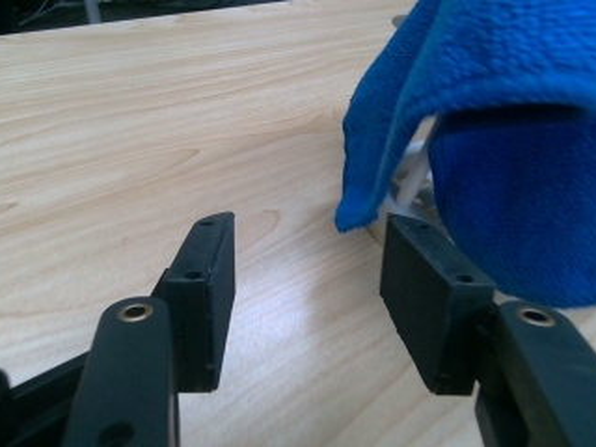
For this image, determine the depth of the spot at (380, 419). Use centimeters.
16 centimeters.
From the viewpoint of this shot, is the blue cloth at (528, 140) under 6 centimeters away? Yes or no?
No.
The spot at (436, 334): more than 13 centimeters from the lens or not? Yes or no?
No.
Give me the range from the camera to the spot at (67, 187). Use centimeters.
20 centimeters.
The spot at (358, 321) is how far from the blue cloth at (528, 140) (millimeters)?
97 millimeters.
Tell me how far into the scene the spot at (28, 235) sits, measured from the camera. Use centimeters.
18 centimeters.
